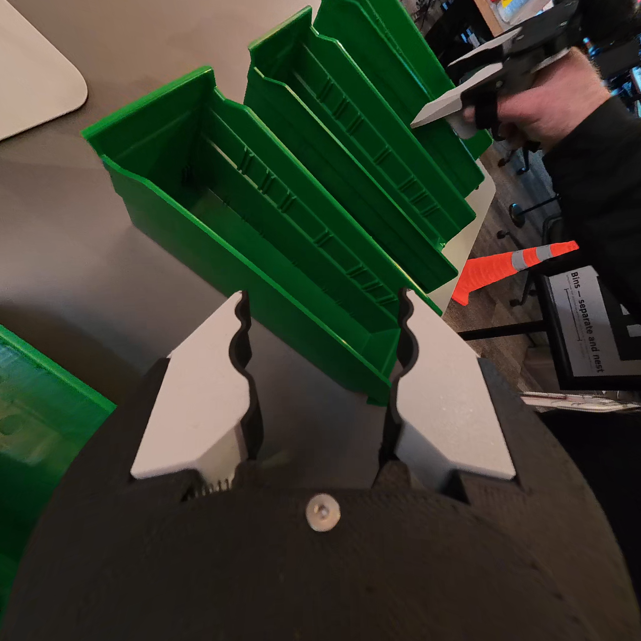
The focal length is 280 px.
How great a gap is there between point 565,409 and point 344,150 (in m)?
0.417

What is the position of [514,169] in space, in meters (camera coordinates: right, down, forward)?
(2.032, -1.576, 2.866)

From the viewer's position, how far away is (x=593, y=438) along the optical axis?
0.291 m

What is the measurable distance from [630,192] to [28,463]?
0.559m

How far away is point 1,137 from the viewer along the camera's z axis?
0.210 meters

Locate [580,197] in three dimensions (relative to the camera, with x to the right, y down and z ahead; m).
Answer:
(0.286, -0.135, 0.300)

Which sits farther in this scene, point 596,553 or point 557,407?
point 557,407

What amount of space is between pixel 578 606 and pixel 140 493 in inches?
3.01

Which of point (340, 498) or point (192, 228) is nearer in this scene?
point (340, 498)

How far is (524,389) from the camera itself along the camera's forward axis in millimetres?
2241

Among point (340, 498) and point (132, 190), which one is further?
point (132, 190)

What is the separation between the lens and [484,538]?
4.6 cm

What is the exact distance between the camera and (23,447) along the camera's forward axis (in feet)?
0.625

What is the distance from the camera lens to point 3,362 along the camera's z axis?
0.631 ft

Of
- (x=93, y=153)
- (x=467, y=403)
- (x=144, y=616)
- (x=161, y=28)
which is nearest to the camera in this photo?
(x=144, y=616)

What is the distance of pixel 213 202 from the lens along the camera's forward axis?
11.19 inches

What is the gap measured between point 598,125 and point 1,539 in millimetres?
574

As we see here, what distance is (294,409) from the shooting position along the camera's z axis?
0.290 metres

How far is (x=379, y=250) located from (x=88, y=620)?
246mm

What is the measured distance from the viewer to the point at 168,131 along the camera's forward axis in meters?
0.200

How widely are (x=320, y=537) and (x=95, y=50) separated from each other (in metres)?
0.407

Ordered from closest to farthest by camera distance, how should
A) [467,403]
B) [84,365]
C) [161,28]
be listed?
[467,403] → [84,365] → [161,28]

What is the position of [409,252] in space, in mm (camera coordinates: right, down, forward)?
(97, -74, 301)
